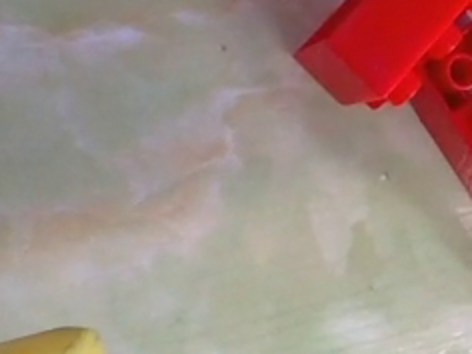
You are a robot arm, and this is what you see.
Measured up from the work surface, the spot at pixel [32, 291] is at 0.0 centimeters.
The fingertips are 10.5 centimeters off the work surface.
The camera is 19.8 centimeters above the work surface.
